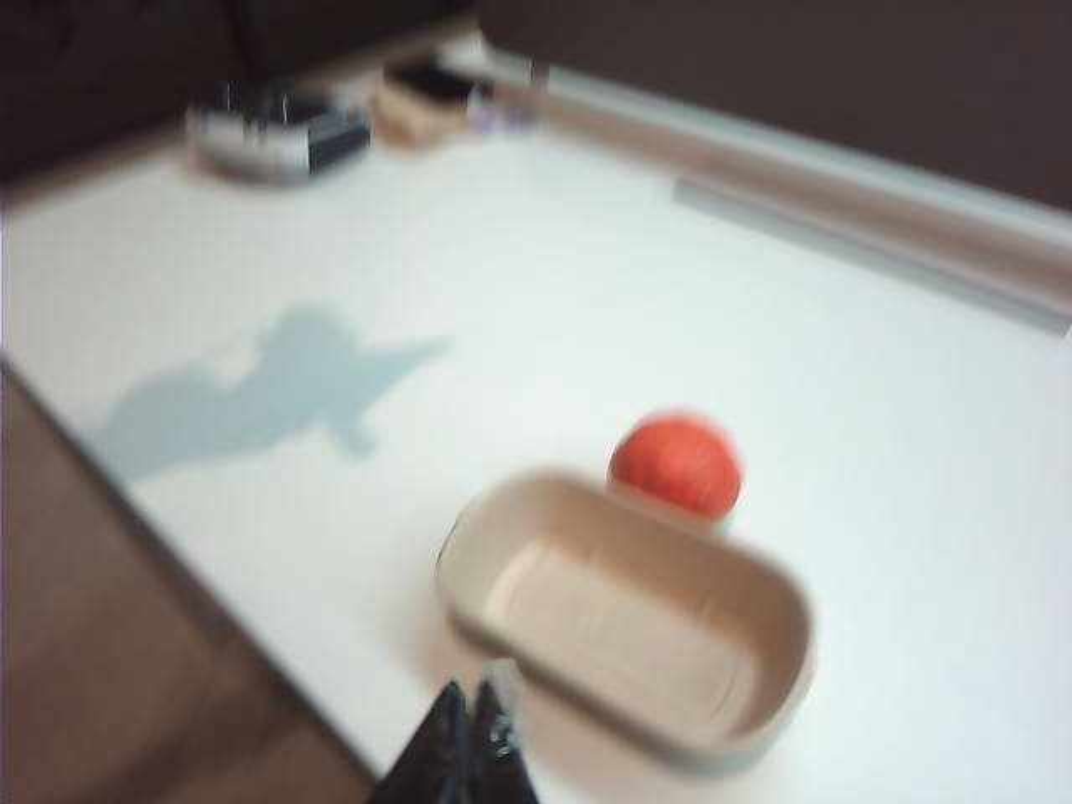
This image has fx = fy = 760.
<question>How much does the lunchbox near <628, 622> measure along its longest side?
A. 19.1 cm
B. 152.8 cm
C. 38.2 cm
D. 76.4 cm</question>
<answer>A</answer>
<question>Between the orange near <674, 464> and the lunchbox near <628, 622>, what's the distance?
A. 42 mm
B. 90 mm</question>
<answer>B</answer>
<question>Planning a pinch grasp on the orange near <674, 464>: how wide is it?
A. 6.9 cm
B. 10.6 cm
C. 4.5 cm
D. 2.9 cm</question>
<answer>A</answer>
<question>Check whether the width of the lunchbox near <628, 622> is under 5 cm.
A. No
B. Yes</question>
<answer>A</answer>
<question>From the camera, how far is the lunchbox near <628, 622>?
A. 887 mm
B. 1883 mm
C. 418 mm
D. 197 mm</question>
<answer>C</answer>
